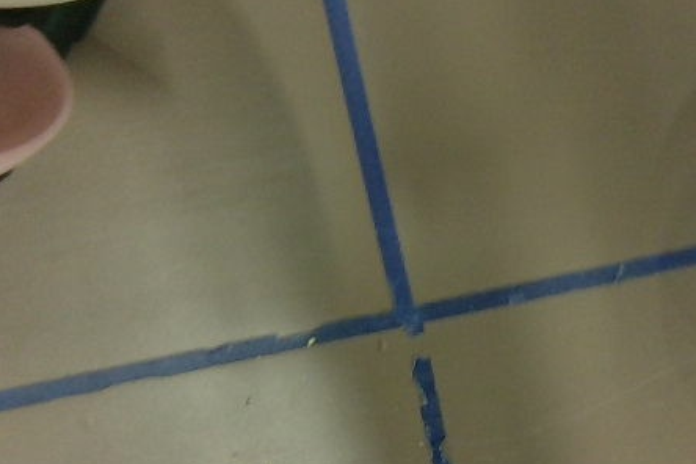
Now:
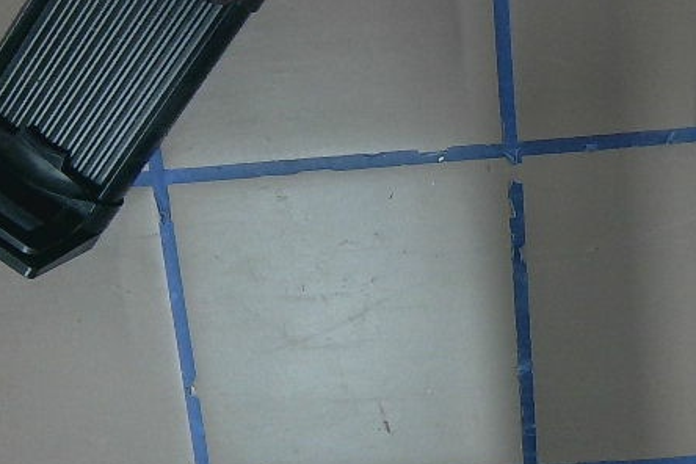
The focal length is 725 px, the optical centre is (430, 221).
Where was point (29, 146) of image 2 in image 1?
out of view
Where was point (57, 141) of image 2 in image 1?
out of view
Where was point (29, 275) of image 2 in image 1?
out of view
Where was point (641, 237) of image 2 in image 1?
[603, 405]
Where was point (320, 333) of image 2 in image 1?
out of view
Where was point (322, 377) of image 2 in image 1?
out of view
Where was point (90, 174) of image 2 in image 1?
out of view
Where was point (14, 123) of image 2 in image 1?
out of view
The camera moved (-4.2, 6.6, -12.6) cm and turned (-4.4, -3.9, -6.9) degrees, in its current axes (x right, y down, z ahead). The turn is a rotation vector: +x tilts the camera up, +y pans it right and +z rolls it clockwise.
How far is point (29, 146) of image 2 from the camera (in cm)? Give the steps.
Same point in image 1: out of view, so can't triangulate
Estimated depth ≈ 45.0 cm
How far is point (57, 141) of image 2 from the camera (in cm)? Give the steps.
Same point in image 1: out of view, so can't triangulate
Estimated depth ≈ 45.5 cm
